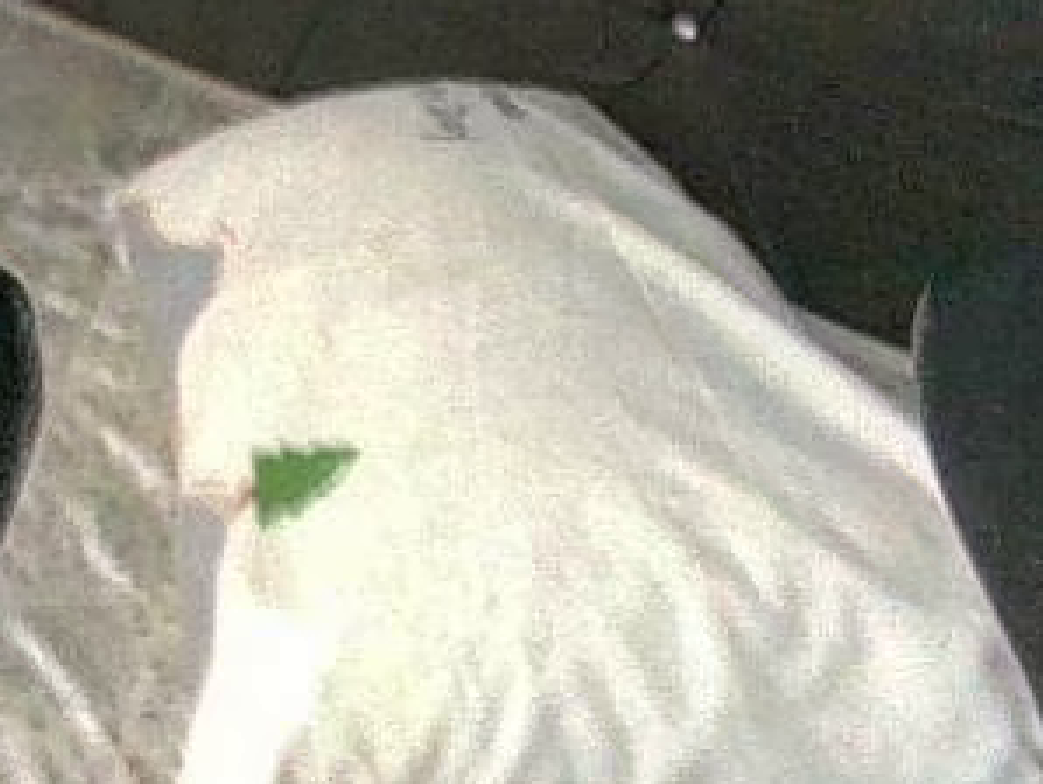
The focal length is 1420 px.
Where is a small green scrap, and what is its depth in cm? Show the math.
Pixel: (295, 481)
Opposite edges: (253, 489), (337, 482)
Span in the image = √((337 − 253)² + (489 − 482)²) = 84 px
Physical span ≈ 3.5 cm
Distance = focal length × physical span / span in the image = 1420 × 3.5 / 84 = 59.2 cm
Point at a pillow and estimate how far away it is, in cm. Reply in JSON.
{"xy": [607, 631], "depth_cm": 50.2}
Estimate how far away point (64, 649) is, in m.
0.68
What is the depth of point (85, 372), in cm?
87.4
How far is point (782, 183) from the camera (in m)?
0.88
